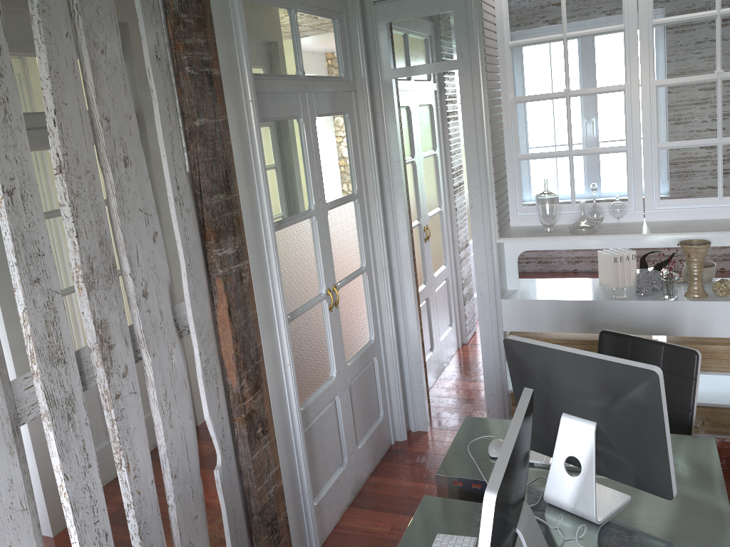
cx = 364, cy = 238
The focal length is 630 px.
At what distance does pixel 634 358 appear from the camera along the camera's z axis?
8.61 feet

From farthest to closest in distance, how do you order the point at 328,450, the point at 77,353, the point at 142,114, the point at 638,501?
the point at 142,114 → the point at 328,450 → the point at 638,501 → the point at 77,353

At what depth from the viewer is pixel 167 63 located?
6.83 feet

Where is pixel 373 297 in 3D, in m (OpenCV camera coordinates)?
(0.05, 0.34, 3.61)

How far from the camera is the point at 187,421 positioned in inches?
83.3

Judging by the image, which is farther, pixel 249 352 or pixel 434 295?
pixel 434 295

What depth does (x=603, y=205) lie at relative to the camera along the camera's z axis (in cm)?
353

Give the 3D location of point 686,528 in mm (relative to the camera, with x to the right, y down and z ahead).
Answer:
(882, 797, 1729)

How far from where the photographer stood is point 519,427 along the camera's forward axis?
141cm

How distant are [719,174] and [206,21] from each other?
266 cm

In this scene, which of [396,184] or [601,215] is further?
[396,184]

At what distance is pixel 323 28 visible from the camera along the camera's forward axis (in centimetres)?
316

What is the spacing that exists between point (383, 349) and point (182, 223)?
1.86 meters

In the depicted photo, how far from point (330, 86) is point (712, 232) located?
6.55ft

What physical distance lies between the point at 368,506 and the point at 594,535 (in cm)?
169

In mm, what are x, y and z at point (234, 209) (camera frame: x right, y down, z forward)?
(-481, -105, 2321)

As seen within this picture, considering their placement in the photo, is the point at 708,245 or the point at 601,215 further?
the point at 601,215

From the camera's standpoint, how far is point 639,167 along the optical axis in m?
3.42

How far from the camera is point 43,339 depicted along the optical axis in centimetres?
162

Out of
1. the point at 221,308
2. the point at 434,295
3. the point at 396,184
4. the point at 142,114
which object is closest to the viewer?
the point at 221,308

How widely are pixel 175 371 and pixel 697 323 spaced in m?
2.54

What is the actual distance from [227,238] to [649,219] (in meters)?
2.37

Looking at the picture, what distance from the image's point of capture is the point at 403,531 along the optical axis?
9.81ft
